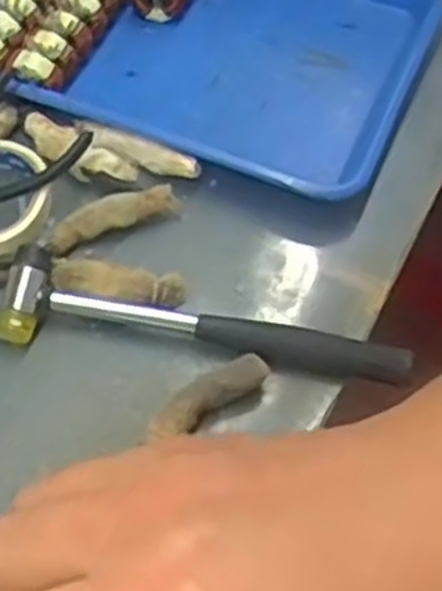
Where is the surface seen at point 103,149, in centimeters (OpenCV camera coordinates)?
(-8.3, -10.4, 63.1)

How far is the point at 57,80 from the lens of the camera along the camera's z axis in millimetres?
657

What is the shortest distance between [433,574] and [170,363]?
0.34m

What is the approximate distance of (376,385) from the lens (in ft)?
1.83

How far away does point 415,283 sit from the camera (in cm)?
127.5

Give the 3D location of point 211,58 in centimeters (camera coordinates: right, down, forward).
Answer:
(-0.9, -18.7, 71.2)

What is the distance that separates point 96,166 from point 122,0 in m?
0.17

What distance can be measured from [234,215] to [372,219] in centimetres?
9.4

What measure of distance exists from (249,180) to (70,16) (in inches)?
7.61

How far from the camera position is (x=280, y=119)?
674 mm

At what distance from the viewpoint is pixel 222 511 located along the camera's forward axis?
0.736ft

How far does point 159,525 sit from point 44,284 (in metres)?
0.34

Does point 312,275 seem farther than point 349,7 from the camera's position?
No

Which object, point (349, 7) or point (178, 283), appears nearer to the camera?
point (178, 283)

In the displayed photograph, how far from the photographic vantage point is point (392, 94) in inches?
27.42

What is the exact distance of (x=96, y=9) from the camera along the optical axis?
2.235ft

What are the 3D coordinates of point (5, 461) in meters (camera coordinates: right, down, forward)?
(-0.124, 0.096, 0.513)

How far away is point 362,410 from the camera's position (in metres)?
0.56

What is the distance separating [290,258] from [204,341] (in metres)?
0.09

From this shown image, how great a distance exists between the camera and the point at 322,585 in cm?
21.8
